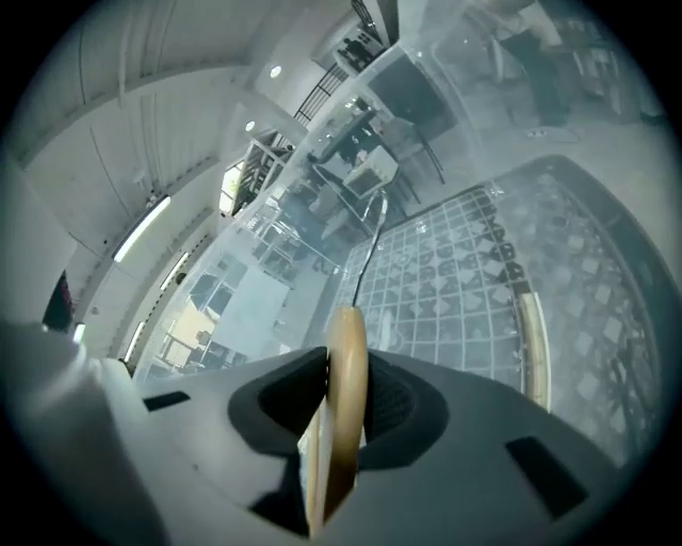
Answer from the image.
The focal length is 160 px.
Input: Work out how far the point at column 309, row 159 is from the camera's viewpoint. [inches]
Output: ~12.6 in.
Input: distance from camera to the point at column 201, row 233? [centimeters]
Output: ~389.4 cm.
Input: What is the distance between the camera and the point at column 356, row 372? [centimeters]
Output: ~7.6 cm.
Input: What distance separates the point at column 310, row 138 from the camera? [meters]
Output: ~0.282 m.
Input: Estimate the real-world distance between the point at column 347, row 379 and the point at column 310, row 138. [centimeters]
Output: ~40.2 cm.
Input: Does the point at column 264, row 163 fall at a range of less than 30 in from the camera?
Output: No.
